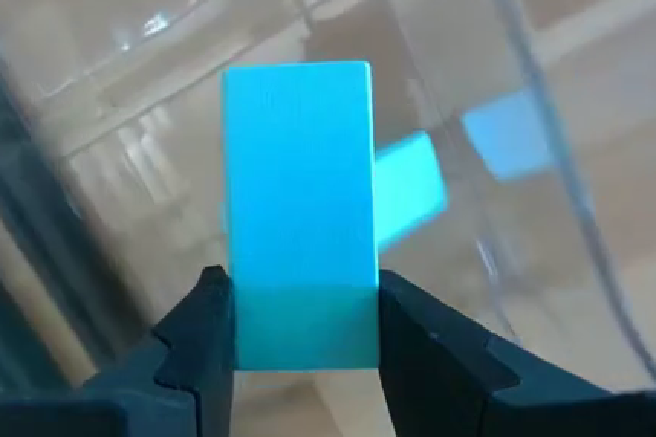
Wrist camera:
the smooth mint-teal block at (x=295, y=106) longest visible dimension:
5.7 centimetres
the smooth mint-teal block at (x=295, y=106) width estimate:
2.7 centimetres
